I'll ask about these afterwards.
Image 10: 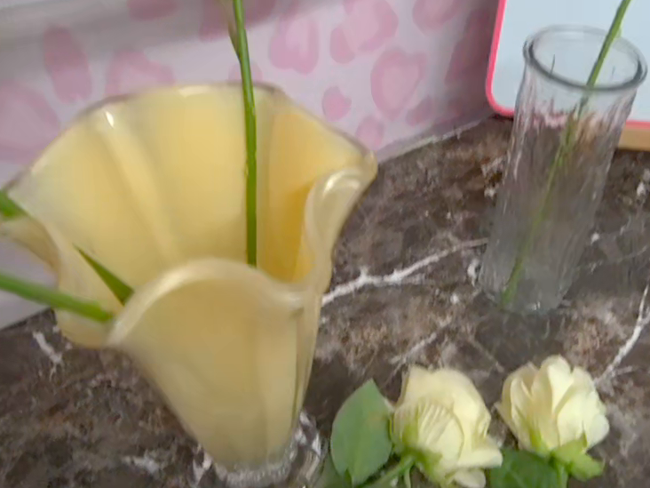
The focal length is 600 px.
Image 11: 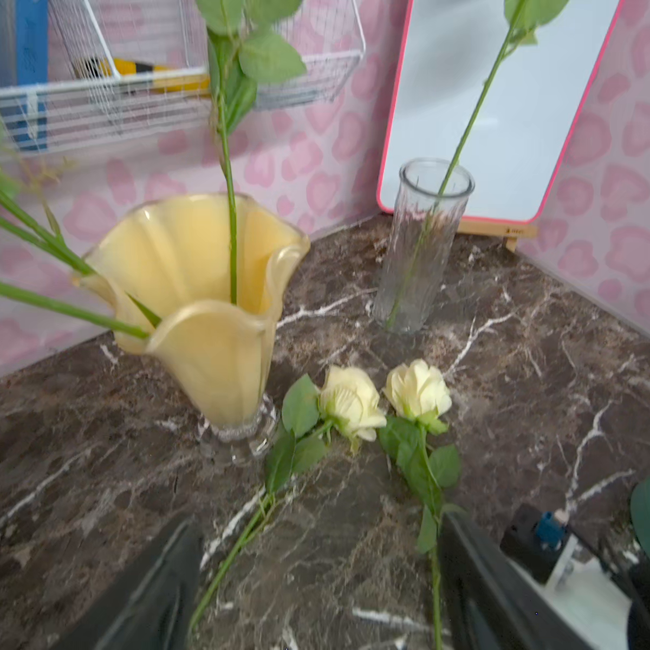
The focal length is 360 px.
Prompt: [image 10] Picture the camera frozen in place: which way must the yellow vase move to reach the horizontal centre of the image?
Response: right

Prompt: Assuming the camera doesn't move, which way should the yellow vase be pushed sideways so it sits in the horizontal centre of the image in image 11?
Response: right

